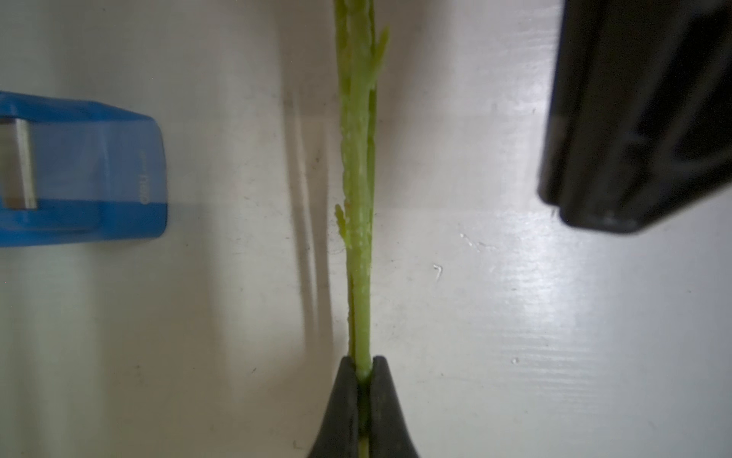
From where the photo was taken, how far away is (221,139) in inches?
4.53

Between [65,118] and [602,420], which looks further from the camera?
[602,420]

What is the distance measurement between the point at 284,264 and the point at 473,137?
0.099 m

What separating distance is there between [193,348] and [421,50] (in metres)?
0.166

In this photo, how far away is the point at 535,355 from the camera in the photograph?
11.6cm

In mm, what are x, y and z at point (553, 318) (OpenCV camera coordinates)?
(84, 37, 114)

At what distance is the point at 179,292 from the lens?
0.123 m

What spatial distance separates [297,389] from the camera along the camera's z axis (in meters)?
0.124

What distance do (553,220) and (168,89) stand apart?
0.584 ft

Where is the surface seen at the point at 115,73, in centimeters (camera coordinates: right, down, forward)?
(-11.3, -6.6, 11.5)

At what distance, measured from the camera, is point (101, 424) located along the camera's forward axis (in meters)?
0.133

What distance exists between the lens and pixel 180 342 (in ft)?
0.412

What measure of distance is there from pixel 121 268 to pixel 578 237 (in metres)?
0.212

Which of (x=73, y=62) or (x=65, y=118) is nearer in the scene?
(x=65, y=118)

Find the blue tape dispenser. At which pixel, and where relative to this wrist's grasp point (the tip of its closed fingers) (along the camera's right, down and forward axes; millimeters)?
(79,170), offset (-99, -70, -7)

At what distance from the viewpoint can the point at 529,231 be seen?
0.364 feet

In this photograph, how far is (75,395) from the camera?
132 mm
